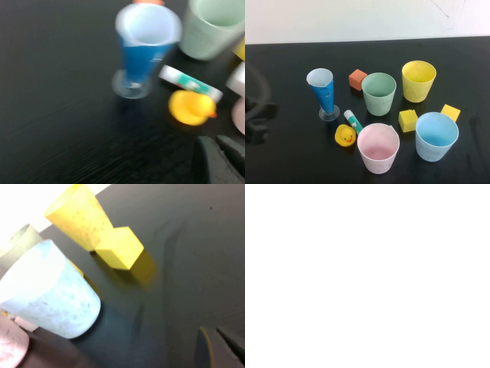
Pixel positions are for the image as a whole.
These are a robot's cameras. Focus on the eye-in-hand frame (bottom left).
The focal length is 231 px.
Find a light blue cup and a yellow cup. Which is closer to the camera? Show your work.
Light blue cup: at (50, 291), depth ≈ 19.3 cm
Yellow cup: at (78, 217), depth ≈ 31.1 cm
Depths: 19.3 < 31.1
Closer: light blue cup
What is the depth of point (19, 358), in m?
0.274
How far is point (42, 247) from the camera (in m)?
0.238
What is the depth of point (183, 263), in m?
0.212
